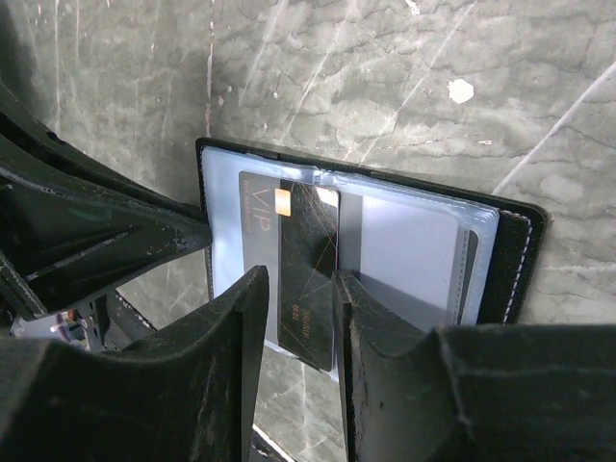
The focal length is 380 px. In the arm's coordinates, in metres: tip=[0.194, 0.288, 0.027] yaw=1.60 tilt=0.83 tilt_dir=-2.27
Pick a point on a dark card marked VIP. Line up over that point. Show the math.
Dark card marked VIP: at (308, 241)
Spot straight below the gripper: (323, 262)
Offset right in the picture ≈ -0.009 m
Offset up in the picture ≈ 0.007 m
Picture right, in the arm's axes = (cos(yaw), sin(yaw)) = (cos(1.60), sin(1.60)) = (-0.029, 1.000)
Picture up, in the arm's axes = (-sin(yaw), cos(yaw)) = (-1.000, -0.029)
Move = offset right · picture right + offset up · picture up = -0.009 · (-0.029, 1.000) + 0.007 · (-1.000, -0.029) = (-0.007, -0.009) m
Target = tip + move = (0.194, 0.288) + (-0.007, -0.009) = (0.187, 0.279) m
Length of the move = √((-0.007)² + (-0.009)²) = 0.011 m
Lined up before the move (within 0.02 m)? 0.011 < 0.02, so yes
